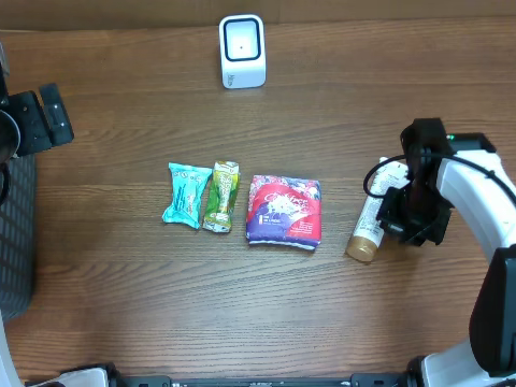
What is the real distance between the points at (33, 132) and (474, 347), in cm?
51.4
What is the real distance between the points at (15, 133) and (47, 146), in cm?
4.8
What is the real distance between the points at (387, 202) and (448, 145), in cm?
19.4
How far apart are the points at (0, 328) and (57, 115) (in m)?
0.251
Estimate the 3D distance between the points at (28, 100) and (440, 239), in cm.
60.8
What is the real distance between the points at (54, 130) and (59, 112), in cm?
2.2
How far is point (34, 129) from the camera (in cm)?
53.8
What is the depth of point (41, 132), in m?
0.540
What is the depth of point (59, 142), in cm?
56.5
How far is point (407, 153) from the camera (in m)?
0.721
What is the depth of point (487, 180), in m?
0.538
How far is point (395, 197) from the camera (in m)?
0.784
